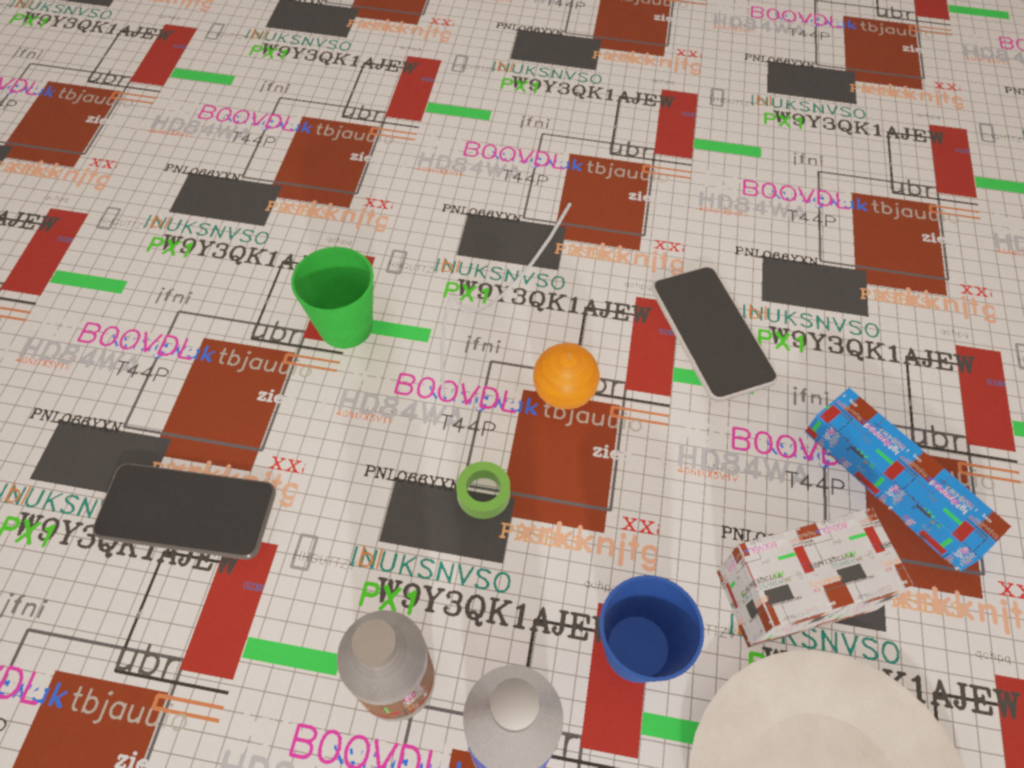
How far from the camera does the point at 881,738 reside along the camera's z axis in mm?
654

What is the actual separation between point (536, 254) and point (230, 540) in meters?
0.439

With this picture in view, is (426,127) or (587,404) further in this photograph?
(426,127)

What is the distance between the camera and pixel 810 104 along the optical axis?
104.1 centimetres

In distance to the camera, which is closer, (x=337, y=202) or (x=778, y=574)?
(x=778, y=574)

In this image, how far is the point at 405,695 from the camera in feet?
1.921

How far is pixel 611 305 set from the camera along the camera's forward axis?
34.45 inches

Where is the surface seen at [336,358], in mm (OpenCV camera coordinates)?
(-182, -26, 836)

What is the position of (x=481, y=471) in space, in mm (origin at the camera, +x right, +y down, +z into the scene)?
(-29, 82, 756)

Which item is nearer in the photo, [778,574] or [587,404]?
[778,574]

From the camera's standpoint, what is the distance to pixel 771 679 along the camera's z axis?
2.189 ft

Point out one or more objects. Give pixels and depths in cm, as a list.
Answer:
- phone (185, 511): 74.0 cm

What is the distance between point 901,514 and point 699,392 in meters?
0.217

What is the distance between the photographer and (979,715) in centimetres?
67.0

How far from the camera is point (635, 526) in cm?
74.8

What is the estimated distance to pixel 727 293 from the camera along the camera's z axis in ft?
2.872

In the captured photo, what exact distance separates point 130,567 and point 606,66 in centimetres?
82.8

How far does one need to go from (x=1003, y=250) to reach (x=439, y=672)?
777 mm
